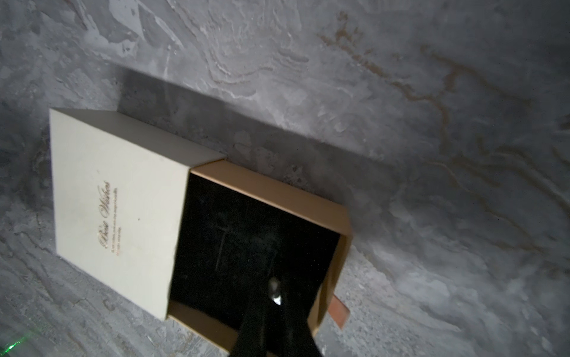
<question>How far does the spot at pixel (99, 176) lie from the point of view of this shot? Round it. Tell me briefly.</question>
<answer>Estimated at 11 cm.</answer>
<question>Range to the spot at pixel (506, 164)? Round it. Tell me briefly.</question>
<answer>About 9 cm from the camera.</answer>
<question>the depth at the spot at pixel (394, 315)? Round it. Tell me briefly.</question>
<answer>Roughly 11 cm.</answer>
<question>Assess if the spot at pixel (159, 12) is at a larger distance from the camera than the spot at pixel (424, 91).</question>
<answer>Yes</answer>
